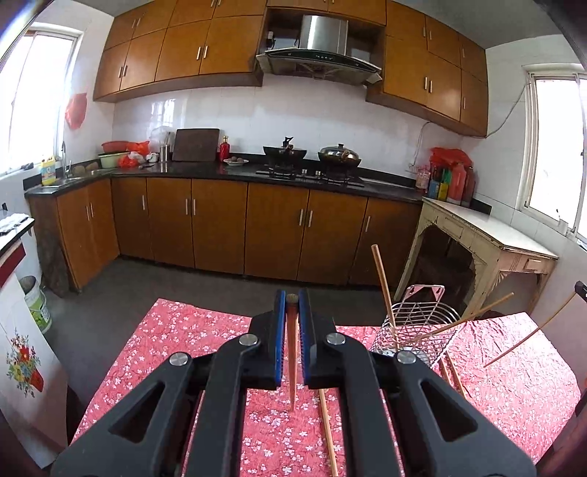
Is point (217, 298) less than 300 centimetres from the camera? yes
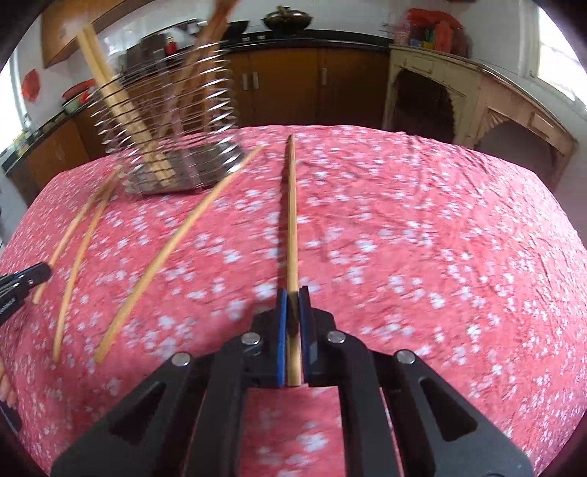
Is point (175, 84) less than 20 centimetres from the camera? yes
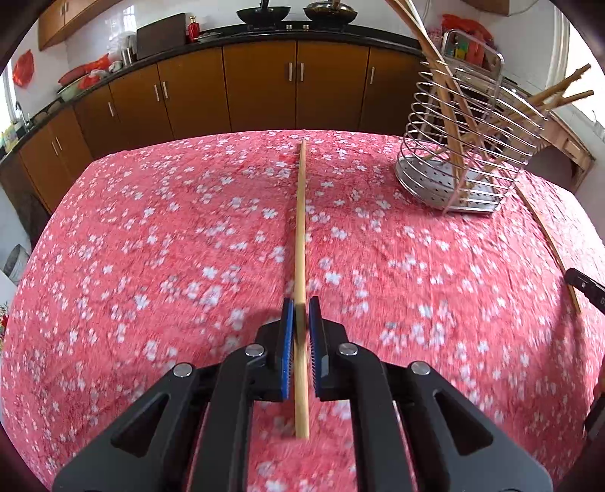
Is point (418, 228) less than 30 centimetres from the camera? yes
